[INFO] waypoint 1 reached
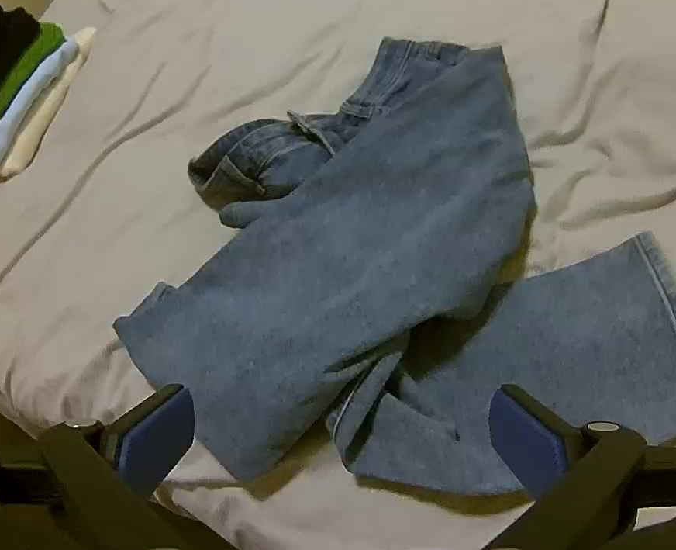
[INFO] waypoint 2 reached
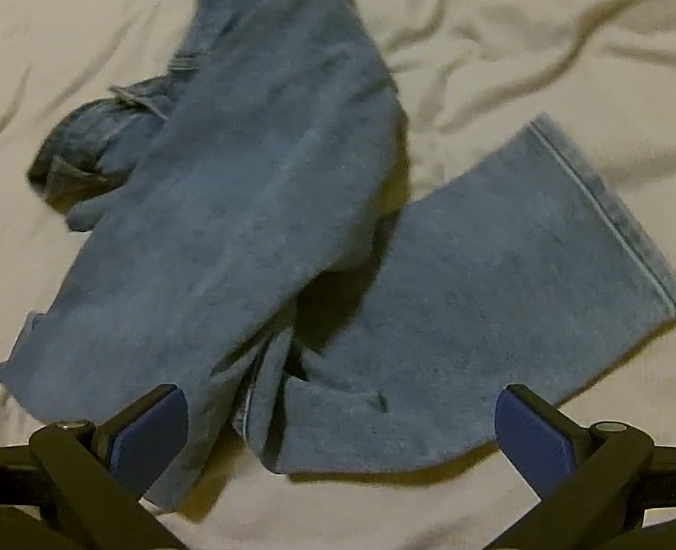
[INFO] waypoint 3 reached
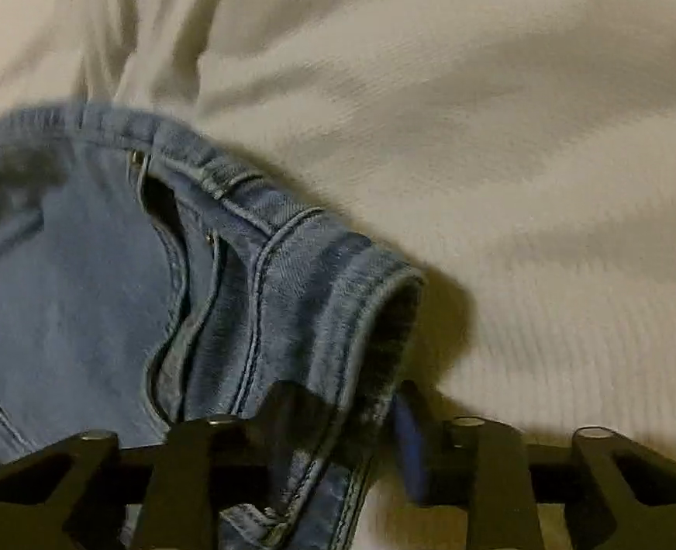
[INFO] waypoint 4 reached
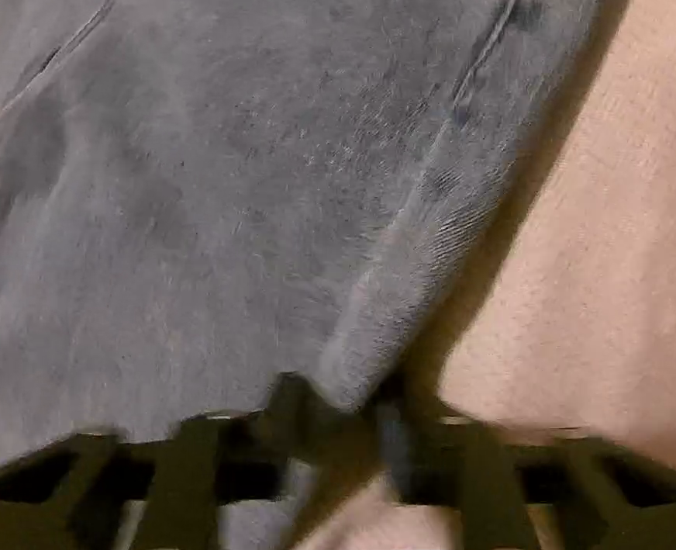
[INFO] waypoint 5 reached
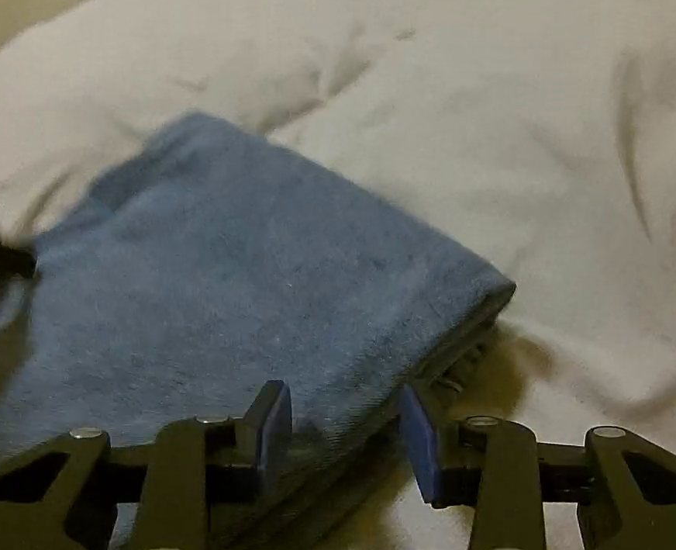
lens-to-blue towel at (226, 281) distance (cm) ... 20.9
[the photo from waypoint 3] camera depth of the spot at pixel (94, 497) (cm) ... 7.5
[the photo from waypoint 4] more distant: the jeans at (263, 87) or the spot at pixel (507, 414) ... jeans at (263, 87)
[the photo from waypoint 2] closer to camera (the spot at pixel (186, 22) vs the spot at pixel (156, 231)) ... spot at pixel (156, 231)
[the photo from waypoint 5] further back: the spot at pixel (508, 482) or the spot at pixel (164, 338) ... spot at pixel (164, 338)
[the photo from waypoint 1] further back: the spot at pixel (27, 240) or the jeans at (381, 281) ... spot at pixel (27, 240)
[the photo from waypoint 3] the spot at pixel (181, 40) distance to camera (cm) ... 22.7
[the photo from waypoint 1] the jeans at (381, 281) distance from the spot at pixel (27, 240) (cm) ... 57.2
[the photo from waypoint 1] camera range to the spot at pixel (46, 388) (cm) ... 60.3
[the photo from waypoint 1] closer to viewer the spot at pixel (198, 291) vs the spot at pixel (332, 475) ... spot at pixel (332, 475)
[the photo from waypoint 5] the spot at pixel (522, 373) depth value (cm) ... 18.0
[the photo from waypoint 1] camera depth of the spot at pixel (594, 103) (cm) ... 49.8
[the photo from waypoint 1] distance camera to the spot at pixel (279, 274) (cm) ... 52.6
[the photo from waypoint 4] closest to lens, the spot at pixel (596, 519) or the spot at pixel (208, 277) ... spot at pixel (596, 519)
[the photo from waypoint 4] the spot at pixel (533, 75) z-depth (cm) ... 13.4
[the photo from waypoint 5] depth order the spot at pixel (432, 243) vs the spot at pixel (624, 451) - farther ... spot at pixel (432, 243)
